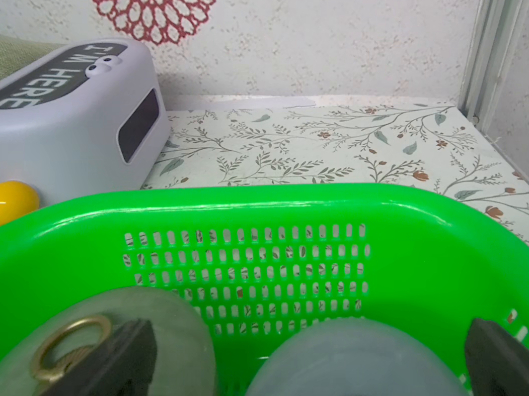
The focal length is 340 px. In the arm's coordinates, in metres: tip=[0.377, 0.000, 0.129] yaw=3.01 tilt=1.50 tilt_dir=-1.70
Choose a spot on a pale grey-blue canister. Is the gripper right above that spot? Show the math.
Pale grey-blue canister: pixel (354, 376)
Spot straight below the gripper: (312, 391)
Error right in the picture ≈ 0.014 m
Error up in the picture ≈ 0.004 m
Picture right, in the arm's axes = (cos(yaw), sin(yaw)) = (cos(3.01), sin(3.01)) = (-0.991, 0.131)
Picture up, in the arm's axes = (-sin(yaw), cos(yaw)) = (-0.131, -0.991)
Move = error right × picture right + error up × picture up = 0.014 × (-0.991, 0.131) + 0.004 × (-0.131, -0.991) = (-0.014, -0.002) m
New position = tip + move = (0.377, 0.000) + (-0.014, -0.002) = (0.363, -0.002) m
Length of the move = √((-0.014)² + (-0.002)²) = 0.014 m
Lined up (within 0.02 m)? 0.014 < 0.02, so yes
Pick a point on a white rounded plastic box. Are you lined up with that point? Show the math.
White rounded plastic box: pixel (55, 136)
Spot straight below the gripper: (312, 391)
Error right in the picture ≈ -0.181 m
Error up in the picture ≈ 0.152 m
Picture right, in the arm's axes = (cos(yaw), sin(yaw)) = (cos(3.01), sin(3.01)) = (-0.991, 0.131)
Picture up, in the arm's axes = (-sin(yaw), cos(yaw)) = (-0.131, -0.991)
Move = error right × picture right + error up × picture up = -0.181 × (-0.991, 0.131) + 0.152 × (-0.131, -0.991) = (0.159, -0.174) m
New position = tip + move = (0.377, 0.000) + (0.159, -0.174) = (0.536, -0.174) m
Length of the move = √(0.159² + (-0.174)²) = 0.236 m
Lined up (within 0.02 m)? 0.236 ≥ 0.02, so no
